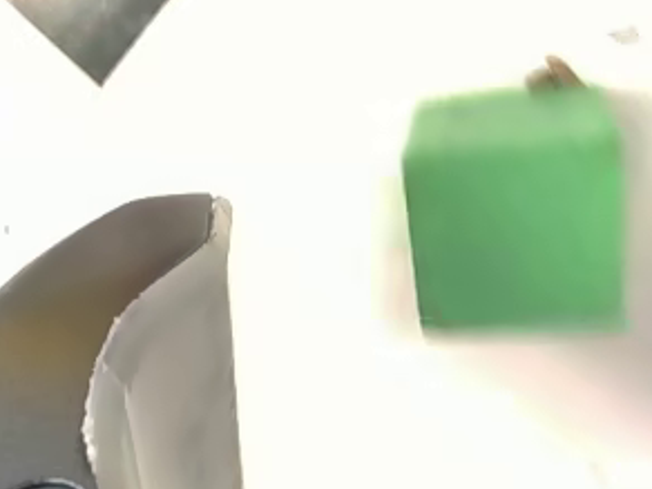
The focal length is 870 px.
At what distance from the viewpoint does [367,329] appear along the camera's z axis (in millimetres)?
233

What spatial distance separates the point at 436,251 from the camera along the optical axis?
0.18m

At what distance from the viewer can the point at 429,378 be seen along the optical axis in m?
0.24

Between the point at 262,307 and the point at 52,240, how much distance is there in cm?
6.1

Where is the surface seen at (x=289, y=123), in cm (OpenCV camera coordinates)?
(-0.9, -2.9, 21.3)

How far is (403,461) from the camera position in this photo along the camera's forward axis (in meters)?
0.25

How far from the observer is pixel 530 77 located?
0.661 feet

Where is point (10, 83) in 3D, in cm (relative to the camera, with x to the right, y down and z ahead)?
(-8.2, -4.2, 21.9)

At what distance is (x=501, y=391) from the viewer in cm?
23.4

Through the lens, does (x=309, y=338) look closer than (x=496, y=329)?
No

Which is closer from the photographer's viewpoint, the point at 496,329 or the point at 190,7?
the point at 496,329

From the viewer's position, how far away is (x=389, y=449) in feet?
0.81

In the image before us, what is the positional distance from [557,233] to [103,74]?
0.378 feet

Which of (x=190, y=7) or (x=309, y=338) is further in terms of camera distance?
(x=309, y=338)

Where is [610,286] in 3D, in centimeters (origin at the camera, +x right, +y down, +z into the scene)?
(5.4, 0.8, 17.4)

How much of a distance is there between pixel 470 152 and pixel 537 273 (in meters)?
0.03

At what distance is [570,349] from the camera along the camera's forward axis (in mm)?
227

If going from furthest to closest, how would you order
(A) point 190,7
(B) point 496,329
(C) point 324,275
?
(C) point 324,275, (A) point 190,7, (B) point 496,329

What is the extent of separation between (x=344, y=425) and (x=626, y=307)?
0.08 metres

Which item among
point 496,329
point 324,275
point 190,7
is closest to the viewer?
point 496,329

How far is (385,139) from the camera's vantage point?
0.21 meters

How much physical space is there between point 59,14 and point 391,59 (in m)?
0.08

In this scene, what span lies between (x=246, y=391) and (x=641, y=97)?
0.13 meters
